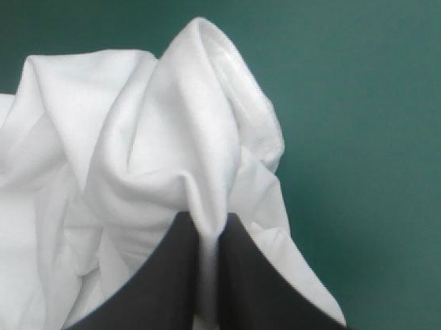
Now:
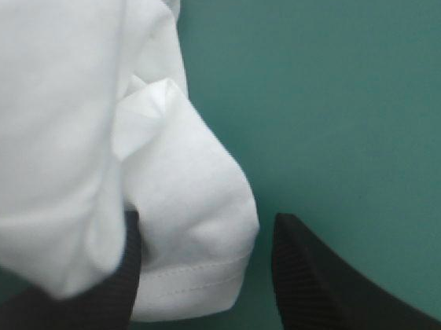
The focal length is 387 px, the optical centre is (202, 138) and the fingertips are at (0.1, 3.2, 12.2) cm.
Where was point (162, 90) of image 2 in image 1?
[275, 235]
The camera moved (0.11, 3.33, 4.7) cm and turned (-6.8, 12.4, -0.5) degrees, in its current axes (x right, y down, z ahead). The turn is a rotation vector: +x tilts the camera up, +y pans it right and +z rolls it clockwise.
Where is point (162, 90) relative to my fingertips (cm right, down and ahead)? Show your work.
In image 1: (275, 235)
Lens distortion: small
Corrected for the turn = (275, 235) rotated by (6.8, -12.4, 0.5) degrees = (189, 186)
Parallax in y = 186 - 90 = 96 px
Pixels from centre = 186 - 138 = 48 px
Depth = (focal length · move down - pixels from centre · move ahead) / parallax = (387 · 3.33 - 48 · 4.7) / 96 = (1288.71 - 225.6) / 96 = 1063.11 / 96 = 11.1 cm
Right of the camera = (x - centre x) · depth / focal length = (162 - 202) · 11.1 / 387 = -1.1 cm
Down from the camera = (y - centre y) · depth / focal length = (90 - 138) · 11.1 / 387 = -1.4 cm
From the fingertips = (right, down, depth) - fingertips = (-1.1, -1.4, 11.1) - (0.1, 3.2, 12.2) = (-1.2, -4.6, -1.1) cm
Between the fingers? no
